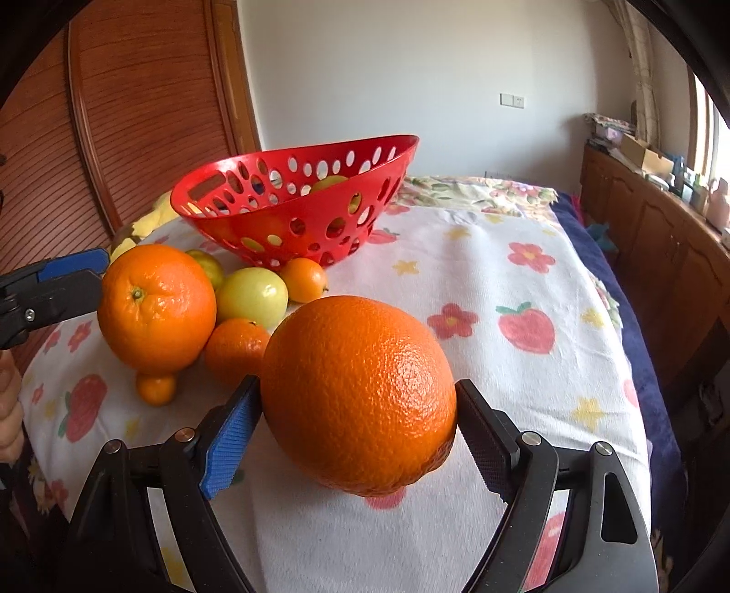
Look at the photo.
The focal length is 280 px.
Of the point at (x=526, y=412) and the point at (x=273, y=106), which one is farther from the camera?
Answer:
the point at (x=273, y=106)
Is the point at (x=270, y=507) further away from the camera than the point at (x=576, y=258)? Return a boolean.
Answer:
false
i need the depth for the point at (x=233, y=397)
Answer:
3.6 inches
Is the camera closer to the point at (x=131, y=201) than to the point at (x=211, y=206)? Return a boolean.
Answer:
false
